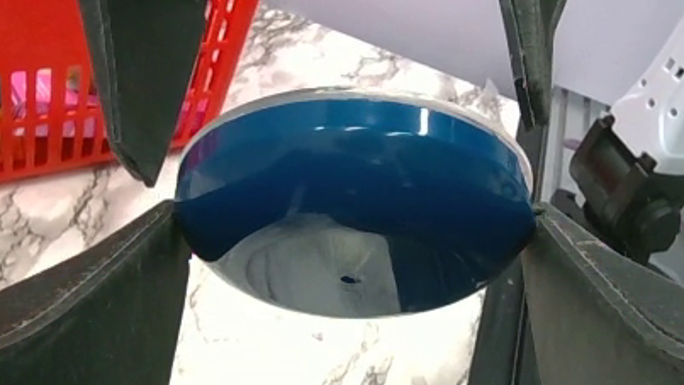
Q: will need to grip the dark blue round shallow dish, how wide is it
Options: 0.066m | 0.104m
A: 0.066m
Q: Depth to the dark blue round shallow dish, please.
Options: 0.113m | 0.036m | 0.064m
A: 0.113m
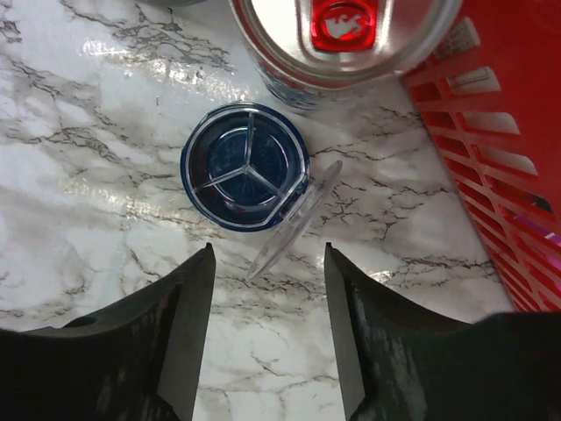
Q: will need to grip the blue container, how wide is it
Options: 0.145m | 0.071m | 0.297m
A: 0.071m
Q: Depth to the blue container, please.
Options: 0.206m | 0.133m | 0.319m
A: 0.206m
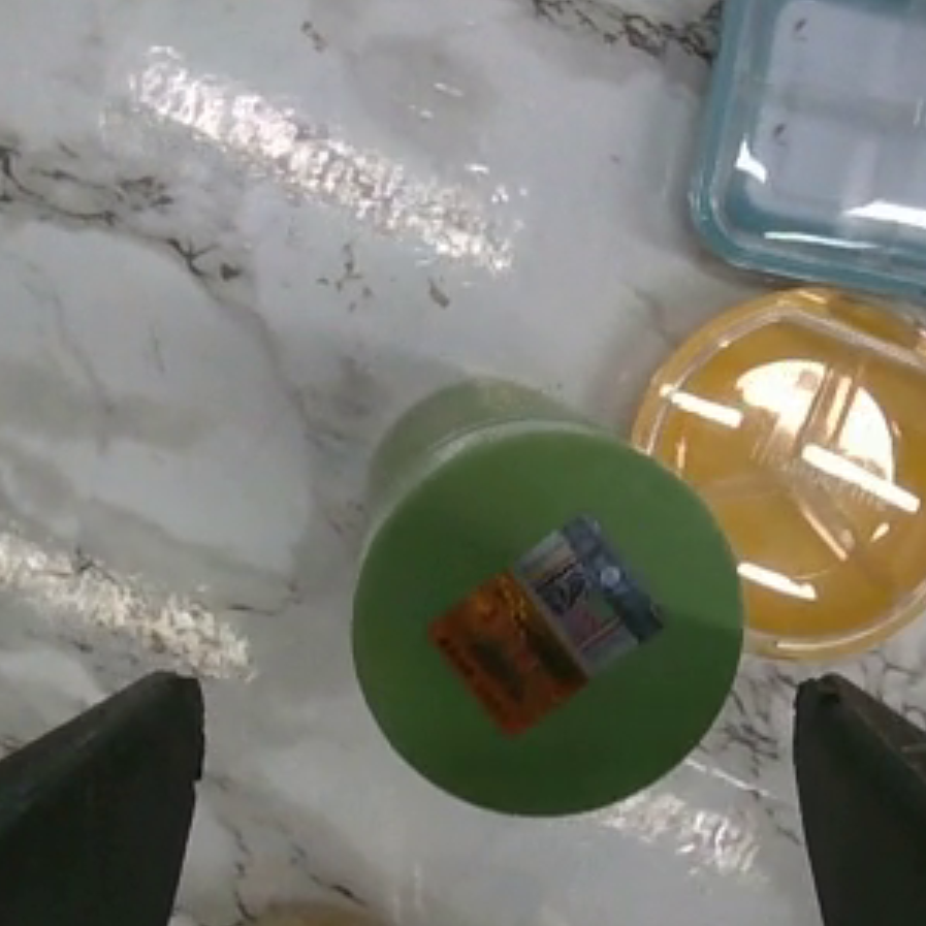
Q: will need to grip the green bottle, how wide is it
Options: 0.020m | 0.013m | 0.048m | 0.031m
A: 0.048m
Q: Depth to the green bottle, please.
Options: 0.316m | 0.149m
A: 0.149m
